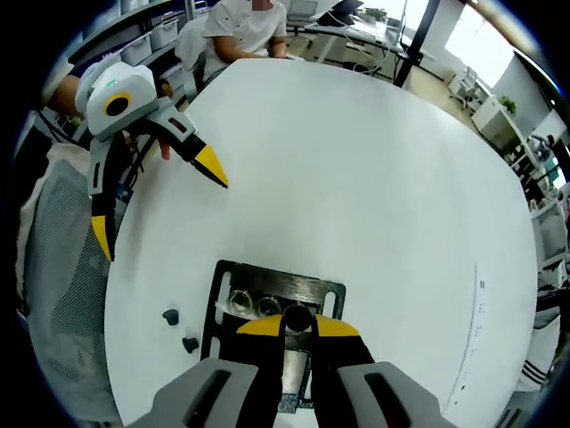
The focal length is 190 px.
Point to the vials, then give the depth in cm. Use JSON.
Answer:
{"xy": [240, 302], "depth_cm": 13.8}

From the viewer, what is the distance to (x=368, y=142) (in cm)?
26.4

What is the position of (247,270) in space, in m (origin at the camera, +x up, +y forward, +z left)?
(-0.036, 0.151, 0.039)

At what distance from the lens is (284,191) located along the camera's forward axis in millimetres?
225

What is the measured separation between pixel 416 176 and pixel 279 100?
0.890 feet

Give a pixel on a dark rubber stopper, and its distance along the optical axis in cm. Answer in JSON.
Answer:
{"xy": [298, 317], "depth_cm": 11.9}

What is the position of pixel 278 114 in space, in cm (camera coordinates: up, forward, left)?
(18.7, 27.1, 2.6)

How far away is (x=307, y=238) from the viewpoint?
0.685 feet

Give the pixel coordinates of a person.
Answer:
(250, 25)

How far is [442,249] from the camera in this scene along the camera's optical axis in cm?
21.5

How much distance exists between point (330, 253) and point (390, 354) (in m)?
0.150

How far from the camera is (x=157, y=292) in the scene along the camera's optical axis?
17.5cm

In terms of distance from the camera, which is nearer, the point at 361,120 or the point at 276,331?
the point at 276,331

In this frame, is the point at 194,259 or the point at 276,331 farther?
the point at 194,259

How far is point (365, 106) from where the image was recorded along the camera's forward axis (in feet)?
0.981

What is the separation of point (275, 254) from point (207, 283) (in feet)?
0.272

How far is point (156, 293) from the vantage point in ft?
0.573

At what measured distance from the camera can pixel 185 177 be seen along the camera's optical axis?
0.738 ft

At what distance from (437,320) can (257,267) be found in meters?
0.250

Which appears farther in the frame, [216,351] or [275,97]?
[275,97]
